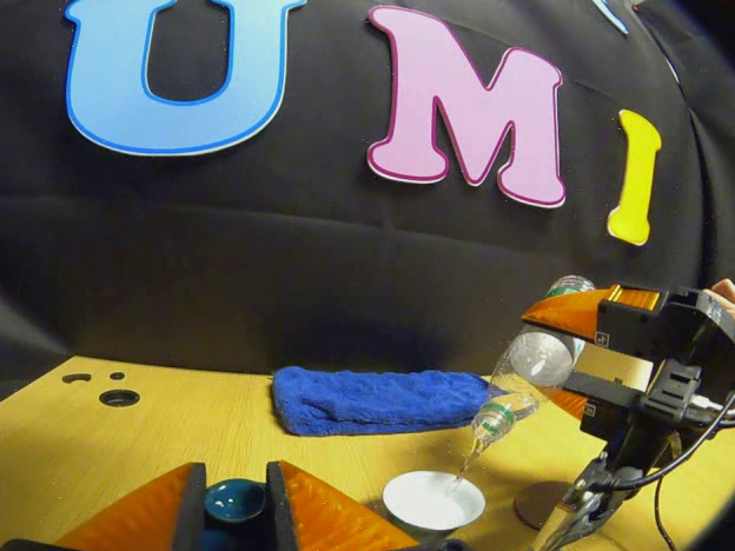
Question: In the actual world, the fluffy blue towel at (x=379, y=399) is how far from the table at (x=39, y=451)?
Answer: 41.0 centimeters

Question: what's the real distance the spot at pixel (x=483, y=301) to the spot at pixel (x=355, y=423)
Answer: 29.5 centimeters

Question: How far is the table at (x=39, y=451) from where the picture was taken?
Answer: 21.9 centimeters

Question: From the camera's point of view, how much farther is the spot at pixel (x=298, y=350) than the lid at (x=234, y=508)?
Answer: 43.7 centimeters

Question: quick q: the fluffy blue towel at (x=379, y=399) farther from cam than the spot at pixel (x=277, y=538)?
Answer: Yes

